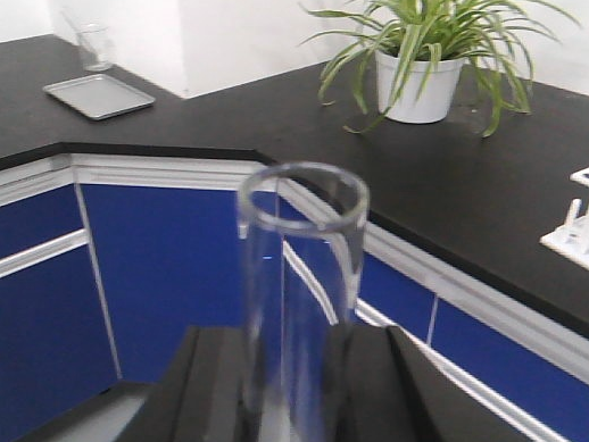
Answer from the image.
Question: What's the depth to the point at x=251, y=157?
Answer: about 101.1 centimetres

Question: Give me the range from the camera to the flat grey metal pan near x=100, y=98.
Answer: about 119.0 centimetres

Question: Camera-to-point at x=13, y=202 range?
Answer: about 103.3 centimetres

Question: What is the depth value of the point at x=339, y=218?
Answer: about 9.2 centimetres

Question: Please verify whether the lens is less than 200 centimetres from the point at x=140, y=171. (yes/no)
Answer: yes

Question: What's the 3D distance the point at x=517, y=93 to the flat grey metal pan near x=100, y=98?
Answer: about 86.7 centimetres

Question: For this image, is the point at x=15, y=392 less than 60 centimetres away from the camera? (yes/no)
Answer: no

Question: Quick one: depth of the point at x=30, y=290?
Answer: about 113.0 centimetres

